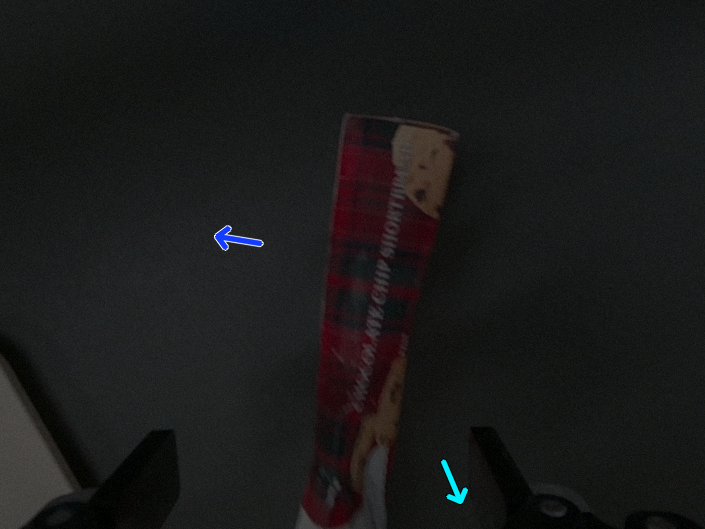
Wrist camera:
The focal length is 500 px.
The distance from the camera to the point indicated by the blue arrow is 26 centimeters.
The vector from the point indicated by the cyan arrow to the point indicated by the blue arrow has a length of 20 centimeters.
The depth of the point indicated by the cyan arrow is 28 centimeters.
